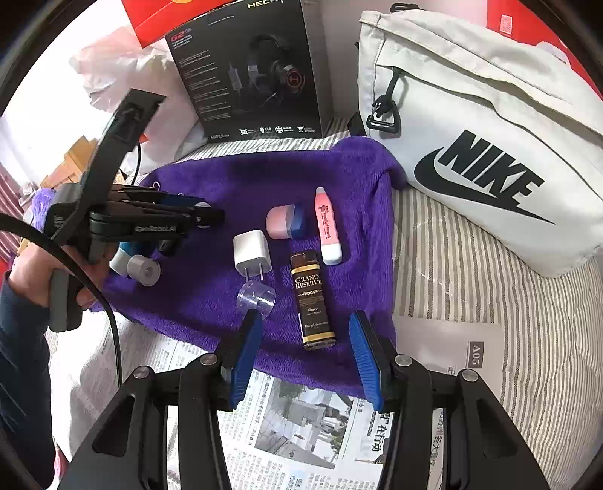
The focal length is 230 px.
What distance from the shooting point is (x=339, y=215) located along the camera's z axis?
217mm

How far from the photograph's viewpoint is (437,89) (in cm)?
13.4

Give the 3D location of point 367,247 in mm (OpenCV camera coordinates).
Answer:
(52, -7, 191)

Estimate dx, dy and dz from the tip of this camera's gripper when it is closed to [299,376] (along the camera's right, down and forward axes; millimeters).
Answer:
(-5, 35, -4)

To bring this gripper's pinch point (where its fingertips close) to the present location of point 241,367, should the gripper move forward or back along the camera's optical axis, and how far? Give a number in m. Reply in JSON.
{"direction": "back", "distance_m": 0.052}

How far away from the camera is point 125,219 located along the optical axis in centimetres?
11.8

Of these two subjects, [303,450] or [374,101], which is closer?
[303,450]

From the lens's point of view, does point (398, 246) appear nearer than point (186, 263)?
Yes

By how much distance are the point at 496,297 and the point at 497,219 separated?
7.0cm

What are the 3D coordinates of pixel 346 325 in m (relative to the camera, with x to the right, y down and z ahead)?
(0.029, 0.050, 0.161)

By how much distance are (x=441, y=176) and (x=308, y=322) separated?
0.17 meters

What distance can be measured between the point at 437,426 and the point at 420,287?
0.11m

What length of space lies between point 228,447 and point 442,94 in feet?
1.08

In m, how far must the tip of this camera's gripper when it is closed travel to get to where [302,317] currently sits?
0.03

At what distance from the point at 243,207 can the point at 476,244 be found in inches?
9.82

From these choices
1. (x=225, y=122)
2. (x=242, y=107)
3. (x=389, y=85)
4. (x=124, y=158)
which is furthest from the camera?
(x=225, y=122)

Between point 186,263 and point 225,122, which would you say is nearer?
point 186,263

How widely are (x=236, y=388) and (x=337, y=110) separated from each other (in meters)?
0.41

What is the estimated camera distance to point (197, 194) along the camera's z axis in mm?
276

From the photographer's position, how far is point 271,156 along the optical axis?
241mm

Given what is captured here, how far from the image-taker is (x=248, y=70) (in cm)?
22.9

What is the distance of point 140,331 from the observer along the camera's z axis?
18.9 cm

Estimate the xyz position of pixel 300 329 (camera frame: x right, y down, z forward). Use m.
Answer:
(-0.004, 0.052, 0.159)

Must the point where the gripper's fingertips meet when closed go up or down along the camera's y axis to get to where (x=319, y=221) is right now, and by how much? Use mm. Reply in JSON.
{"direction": "up", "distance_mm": 68}

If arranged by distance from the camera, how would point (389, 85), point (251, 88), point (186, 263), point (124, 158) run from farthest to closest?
point (251, 88)
point (186, 263)
point (389, 85)
point (124, 158)

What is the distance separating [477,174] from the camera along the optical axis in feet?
0.48

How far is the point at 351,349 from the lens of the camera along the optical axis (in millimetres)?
148
